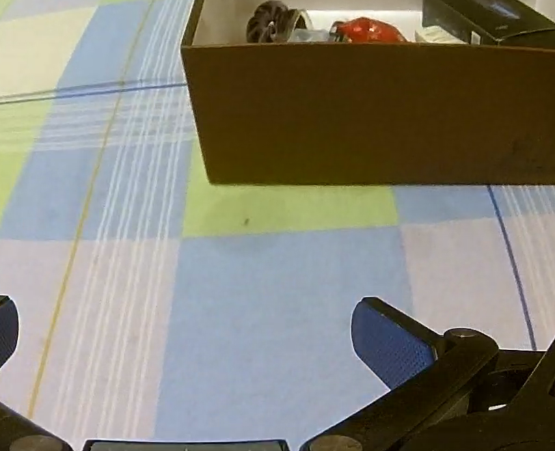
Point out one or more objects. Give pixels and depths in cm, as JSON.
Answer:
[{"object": "brown cardboard box", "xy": [426, 130], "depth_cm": 31.8}, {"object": "black carton", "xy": [491, 17], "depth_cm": 39.0}, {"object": "checked tablecloth", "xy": [85, 184], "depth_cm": 37.3}]

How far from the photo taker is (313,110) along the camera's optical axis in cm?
30.9

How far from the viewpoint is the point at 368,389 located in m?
0.271

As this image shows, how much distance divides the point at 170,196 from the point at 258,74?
12.0 cm

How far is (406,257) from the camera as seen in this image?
12.74 inches

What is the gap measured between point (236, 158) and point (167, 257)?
81mm

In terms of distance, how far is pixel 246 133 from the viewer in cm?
32.6

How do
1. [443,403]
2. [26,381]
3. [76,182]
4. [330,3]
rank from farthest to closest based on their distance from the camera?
[330,3] > [76,182] > [26,381] > [443,403]

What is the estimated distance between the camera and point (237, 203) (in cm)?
35.6

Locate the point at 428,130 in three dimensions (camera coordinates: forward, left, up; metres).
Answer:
(0.318, -0.099, 0.058)

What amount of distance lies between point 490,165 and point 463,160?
0.023 m

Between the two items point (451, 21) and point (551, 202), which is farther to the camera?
point (451, 21)

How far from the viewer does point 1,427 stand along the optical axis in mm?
58

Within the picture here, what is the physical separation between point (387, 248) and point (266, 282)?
82mm

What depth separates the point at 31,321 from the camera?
0.980ft

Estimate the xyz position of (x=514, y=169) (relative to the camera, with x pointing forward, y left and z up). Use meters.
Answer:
(0.342, -0.173, 0.036)

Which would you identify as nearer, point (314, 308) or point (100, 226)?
point (314, 308)

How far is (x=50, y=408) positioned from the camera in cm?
26.3
